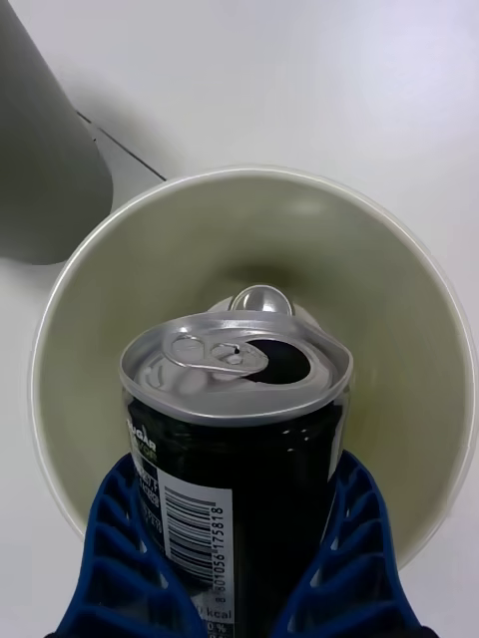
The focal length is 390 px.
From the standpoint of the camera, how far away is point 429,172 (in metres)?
0.43

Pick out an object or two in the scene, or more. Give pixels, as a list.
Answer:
- can (234, 439)

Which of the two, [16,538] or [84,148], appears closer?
[84,148]

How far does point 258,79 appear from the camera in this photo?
44.4 cm

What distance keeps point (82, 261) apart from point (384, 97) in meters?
0.41

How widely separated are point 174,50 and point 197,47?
1.06 inches

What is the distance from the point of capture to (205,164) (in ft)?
1.44

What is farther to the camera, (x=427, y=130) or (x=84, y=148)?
(x=427, y=130)

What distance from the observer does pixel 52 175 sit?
0.30 m

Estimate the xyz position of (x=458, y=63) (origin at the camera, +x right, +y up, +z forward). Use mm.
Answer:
(260, 302, 451)

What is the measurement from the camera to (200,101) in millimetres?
444

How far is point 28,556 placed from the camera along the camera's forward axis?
1.315 ft

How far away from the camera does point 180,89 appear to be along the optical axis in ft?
1.47

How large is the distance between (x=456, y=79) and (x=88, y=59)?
1.410 feet

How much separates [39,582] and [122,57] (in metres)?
0.58

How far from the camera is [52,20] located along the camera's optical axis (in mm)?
465

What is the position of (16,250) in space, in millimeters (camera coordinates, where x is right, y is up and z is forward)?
(-200, 65, 356)

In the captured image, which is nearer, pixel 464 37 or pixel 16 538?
pixel 16 538
